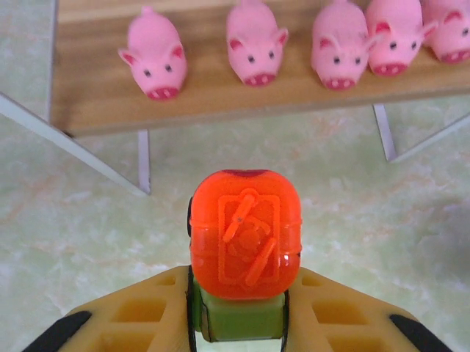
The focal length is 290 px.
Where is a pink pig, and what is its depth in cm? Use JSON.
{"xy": [154, 54], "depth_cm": 15.2}
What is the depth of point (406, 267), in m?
0.298
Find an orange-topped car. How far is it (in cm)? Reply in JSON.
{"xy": [245, 220], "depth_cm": 6.1}
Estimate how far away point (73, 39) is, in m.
0.185
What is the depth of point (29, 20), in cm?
38.6
